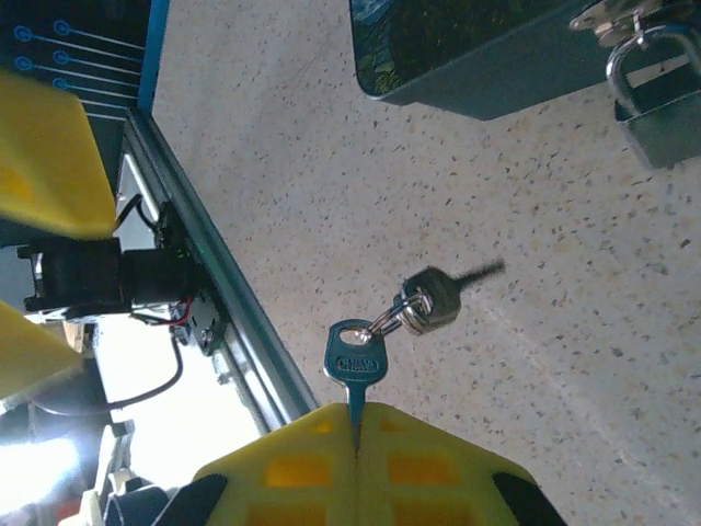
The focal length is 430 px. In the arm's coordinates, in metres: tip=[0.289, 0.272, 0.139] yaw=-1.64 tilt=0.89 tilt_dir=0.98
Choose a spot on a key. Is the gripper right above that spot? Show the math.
Key: pixel (354, 362)
Going straight down, the gripper lands at: (581, 334)
Error right in the picture ~ -0.004 m
Error up in the picture ~ 0.013 m, after correcting for the viewing angle (in raw pixels, the point is below the landing spot)
Picture right, in the arm's axes = (cos(yaw), sin(yaw)) = (cos(-1.64), sin(-1.64)) = (-0.069, -0.998)
Picture up, in the arm's axes = (-sin(yaw), cos(yaw)) = (0.998, -0.069)
Move = error right * picture right + error up * picture up = -0.004 * (-0.069, -0.998) + 0.013 * (0.998, -0.069) = (0.013, 0.003) m
Target = tip + move = (0.289, 0.272) + (0.013, 0.003) = (0.302, 0.275) m
Length of the move = sqrt(0.013**2 + 0.003**2) = 0.013 m
Lined up (within 0.02 m)? 0.013 < 0.02, so yes
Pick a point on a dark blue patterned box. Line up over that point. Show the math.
Dark blue patterned box: pixel (471, 55)
Going straight down, the gripper lands at: (581, 334)
Error right in the picture ~ -0.007 m
Error up in the picture ~ 0.096 m
Picture right, in the arm's axes = (cos(yaw), sin(yaw)) = (cos(-1.64), sin(-1.64)) = (-0.069, -0.998)
Picture up, in the arm's axes = (-sin(yaw), cos(yaw)) = (0.998, -0.069)
Move = error right * picture right + error up * picture up = -0.007 * (-0.069, -0.998) + 0.096 * (0.998, -0.069) = (0.096, 0.000) m
Target = tip + move = (0.289, 0.272) + (0.096, 0.000) = (0.385, 0.272) m
Length of the move = sqrt(0.096**2 + 0.000**2) = 0.096 m
Lined up before moving (within 0.02 m)? 0.096 >= 0.02, so no
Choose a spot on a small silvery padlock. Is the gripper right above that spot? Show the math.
Small silvery padlock: pixel (661, 96)
Going straight down, the gripper lands at: (581, 334)
Error right in the picture ~ 0.032 m
Error up in the picture ~ 0.084 m
Picture right, in the arm's axes = (cos(yaw), sin(yaw)) = (cos(-1.64), sin(-1.64)) = (-0.069, -0.998)
Picture up, in the arm's axes = (-sin(yaw), cos(yaw)) = (0.998, -0.069)
Move = error right * picture right + error up * picture up = 0.032 * (-0.069, -0.998) + 0.084 * (0.998, -0.069) = (0.082, -0.038) m
Target = tip + move = (0.289, 0.272) + (0.082, -0.038) = (0.371, 0.234) m
Length of the move = sqrt(0.082**2 + (-0.038)**2) = 0.090 m
Lined up (within 0.02 m)? 0.090 >= 0.02, so no
